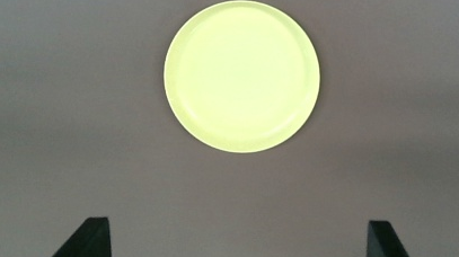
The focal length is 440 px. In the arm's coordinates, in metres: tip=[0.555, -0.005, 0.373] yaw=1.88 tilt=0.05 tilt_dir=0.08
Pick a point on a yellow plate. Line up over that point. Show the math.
Yellow plate: pixel (240, 64)
Where the gripper would land: (263, 72)
Offset right in the image ≈ -0.027 m
Offset up in the image ≈ 0.010 m
Image right, in the arm's axes = (cos(yaw), sin(yaw)) = (cos(1.88), sin(1.88)) = (-0.304, 0.953)
Image up, in the arm's axes = (-sin(yaw), cos(yaw)) = (-0.953, -0.304)
Move = offset right × image right + offset up × image up = -0.027 × (-0.304, 0.953) + 0.010 × (-0.953, -0.304) = (-0.001, -0.029) m
Goal = tip + move = (0.555, -0.005) + (-0.001, -0.029) = (0.554, -0.034) m
Length of the move = √((-0.001)² + (-0.029)²) = 0.029 m
Lined up before the move (within 0.02 m)? 0.029 ≥ 0.02, so no
